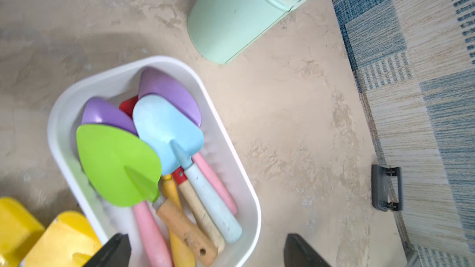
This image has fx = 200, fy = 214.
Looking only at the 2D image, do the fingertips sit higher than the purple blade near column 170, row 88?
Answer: No.
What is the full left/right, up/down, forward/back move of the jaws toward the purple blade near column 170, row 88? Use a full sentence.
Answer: Measured from the fingertips in the gripper frame, the purple blade near column 170, row 88 lies 4.2 centimetres to the left, 2.7 centimetres up and 15.8 centimetres forward.
